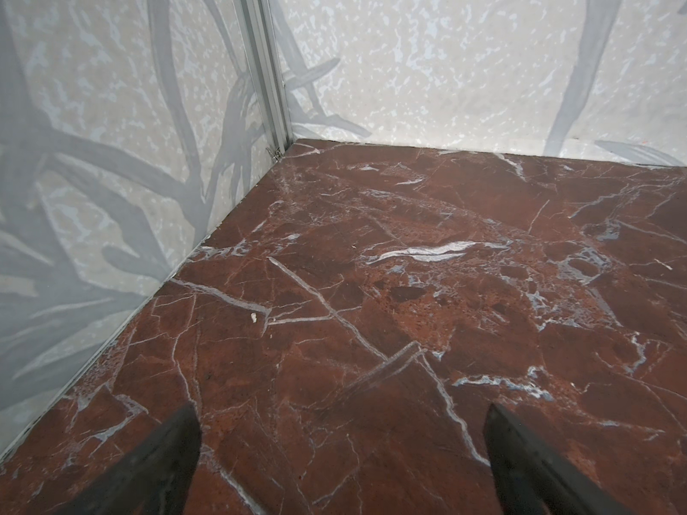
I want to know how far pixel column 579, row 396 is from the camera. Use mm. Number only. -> 171
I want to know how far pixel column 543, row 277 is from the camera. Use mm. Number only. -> 232
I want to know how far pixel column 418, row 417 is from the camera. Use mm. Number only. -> 170
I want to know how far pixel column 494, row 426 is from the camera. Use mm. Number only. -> 89
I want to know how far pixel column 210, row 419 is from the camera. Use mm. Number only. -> 178
